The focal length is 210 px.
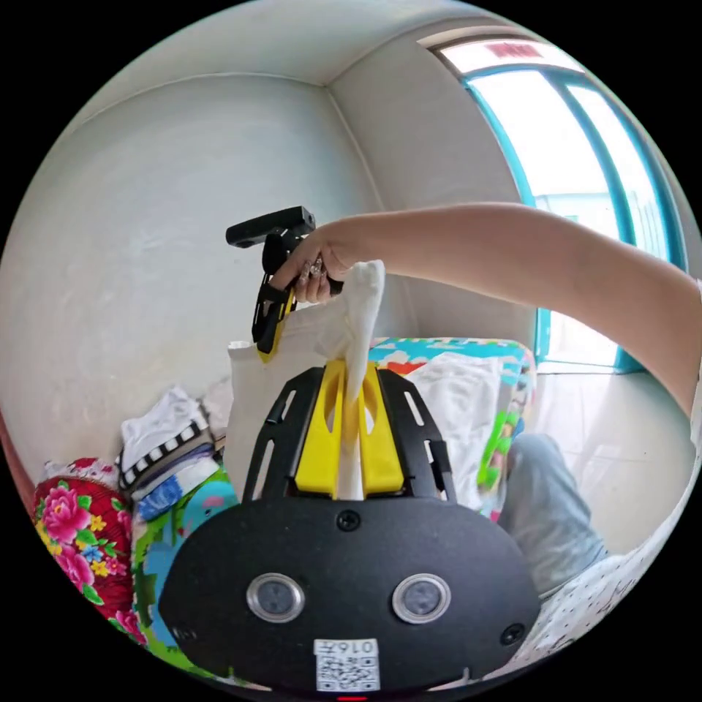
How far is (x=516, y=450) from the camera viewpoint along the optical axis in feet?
1.36

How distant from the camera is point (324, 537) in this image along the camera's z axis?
0.04 metres

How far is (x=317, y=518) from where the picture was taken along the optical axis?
4.5 cm

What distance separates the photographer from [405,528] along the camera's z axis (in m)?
0.04

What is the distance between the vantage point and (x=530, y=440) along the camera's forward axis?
15.94 inches
